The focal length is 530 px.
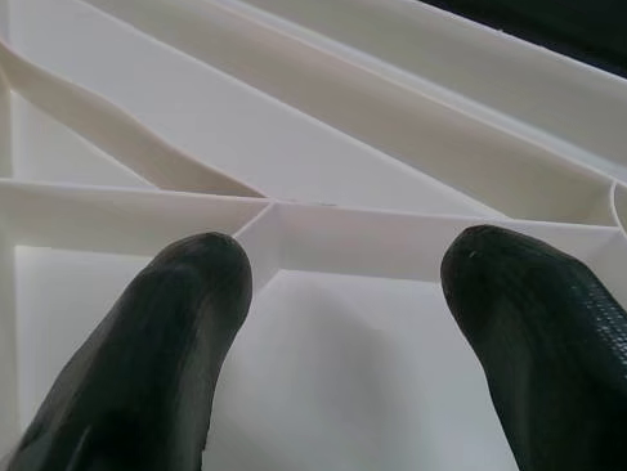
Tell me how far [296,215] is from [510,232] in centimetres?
6.0

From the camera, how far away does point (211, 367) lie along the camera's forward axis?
7.6 cm

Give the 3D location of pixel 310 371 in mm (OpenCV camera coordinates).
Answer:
(0, 34, 130)

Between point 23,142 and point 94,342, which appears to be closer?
point 94,342

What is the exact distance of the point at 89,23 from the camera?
0.745 ft

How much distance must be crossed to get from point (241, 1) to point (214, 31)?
0.102ft

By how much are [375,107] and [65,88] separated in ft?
0.359

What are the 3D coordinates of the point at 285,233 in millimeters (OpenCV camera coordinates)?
(-7, 0, 139)

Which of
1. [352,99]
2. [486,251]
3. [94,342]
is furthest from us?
[352,99]

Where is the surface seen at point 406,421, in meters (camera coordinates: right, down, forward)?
(0.022, 0.043, 0.121)

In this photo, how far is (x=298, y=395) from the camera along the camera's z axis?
0.126m

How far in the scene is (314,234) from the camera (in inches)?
5.45

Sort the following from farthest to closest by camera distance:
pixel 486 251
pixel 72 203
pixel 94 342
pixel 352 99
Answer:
pixel 352 99 > pixel 72 203 > pixel 486 251 > pixel 94 342

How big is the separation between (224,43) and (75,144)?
2.73 inches

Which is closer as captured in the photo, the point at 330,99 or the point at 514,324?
the point at 514,324

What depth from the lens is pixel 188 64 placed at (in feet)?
0.688

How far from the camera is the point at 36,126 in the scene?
0.589ft

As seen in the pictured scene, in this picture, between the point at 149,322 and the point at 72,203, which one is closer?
the point at 149,322

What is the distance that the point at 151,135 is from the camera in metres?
0.168

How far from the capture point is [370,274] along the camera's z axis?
144 millimetres

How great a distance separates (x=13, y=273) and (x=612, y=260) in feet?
0.515

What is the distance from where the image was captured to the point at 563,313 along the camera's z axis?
0.067m

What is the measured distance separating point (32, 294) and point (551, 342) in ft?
0.418
